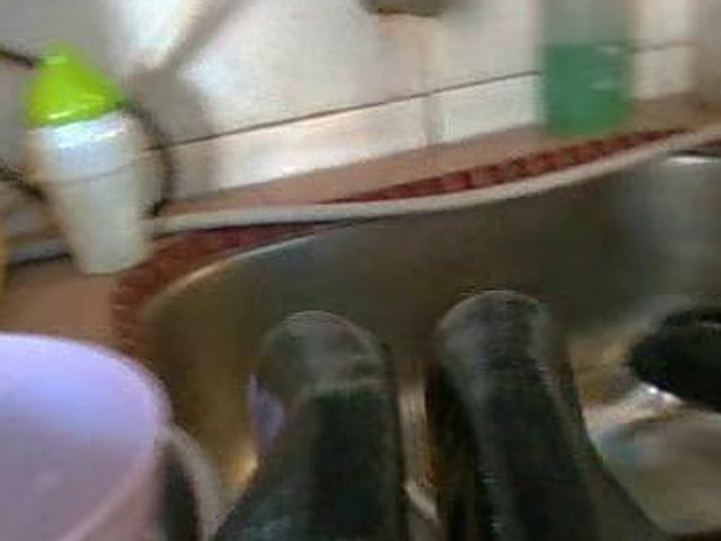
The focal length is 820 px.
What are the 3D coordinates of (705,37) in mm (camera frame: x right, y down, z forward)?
(237, -160, 565)

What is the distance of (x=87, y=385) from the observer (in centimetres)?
22.3

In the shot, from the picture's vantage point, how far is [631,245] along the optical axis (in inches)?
21.11

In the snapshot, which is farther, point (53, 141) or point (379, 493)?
point (53, 141)

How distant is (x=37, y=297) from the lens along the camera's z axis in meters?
0.414

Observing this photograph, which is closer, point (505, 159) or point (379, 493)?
point (379, 493)

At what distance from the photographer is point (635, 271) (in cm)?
54.4

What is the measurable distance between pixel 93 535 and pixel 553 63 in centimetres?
47.3

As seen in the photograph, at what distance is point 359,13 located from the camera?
533mm

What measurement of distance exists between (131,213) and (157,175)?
0.265ft

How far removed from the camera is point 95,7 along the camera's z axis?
479mm

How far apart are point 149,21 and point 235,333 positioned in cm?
19.7

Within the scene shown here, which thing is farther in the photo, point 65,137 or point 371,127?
point 371,127

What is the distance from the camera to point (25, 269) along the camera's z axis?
1.469 ft

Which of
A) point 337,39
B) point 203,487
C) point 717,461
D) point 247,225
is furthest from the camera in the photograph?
point 337,39

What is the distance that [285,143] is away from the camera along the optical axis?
54.2 cm

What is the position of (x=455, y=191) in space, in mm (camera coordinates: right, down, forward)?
(58, -48, 499)

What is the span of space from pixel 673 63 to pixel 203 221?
1.251 feet

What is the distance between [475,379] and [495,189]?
425 millimetres

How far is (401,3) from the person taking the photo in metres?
0.505

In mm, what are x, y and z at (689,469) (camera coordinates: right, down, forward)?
(162, 98, 389)

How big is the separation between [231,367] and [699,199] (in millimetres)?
319

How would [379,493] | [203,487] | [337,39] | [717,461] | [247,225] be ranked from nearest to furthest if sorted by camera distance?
[379,493] → [203,487] → [717,461] → [247,225] → [337,39]
